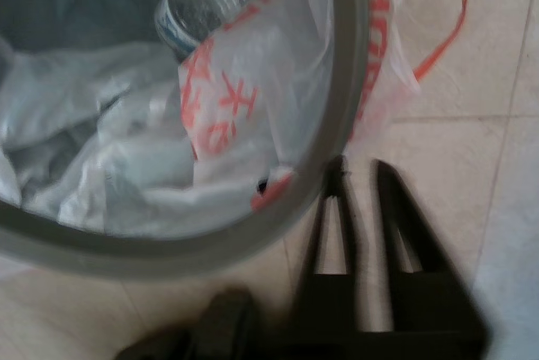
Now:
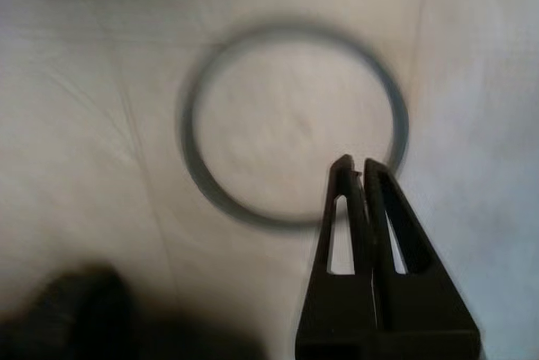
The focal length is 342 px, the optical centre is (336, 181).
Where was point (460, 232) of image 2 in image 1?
out of view
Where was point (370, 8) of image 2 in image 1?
[471, 89]
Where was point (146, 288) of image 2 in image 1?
[272, 308]
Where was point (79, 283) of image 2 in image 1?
[231, 305]
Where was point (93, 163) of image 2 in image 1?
hidden
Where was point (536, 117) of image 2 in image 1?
out of view
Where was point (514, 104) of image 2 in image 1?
out of view
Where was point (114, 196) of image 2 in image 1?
hidden
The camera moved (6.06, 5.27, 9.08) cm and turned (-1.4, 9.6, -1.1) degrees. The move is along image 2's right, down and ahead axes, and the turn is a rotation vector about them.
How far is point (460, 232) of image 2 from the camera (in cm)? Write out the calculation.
Match in image 1: out of view, so can't triangulate
Depth ≈ 49.6 cm
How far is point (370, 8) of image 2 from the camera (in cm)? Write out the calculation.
Match in image 1: (471, 89)
Lens distortion: small
With the camera's turn undone = (471, 89) rotated by (1.4, -9.6, 1.1) degrees = (411, 87)
Disparity in y = 87 − 8 = 79 px
Pixels from centre = 87 − 181 = -94 px
Depth = (focal length × move down − pixels from centre × move ahead) / disparity = (342 × 5.27 − (-94) × 9.08) / 79 = (1802.34 − (-853.52)) / 79 = 2655.86 / 79 = 33.6 cm
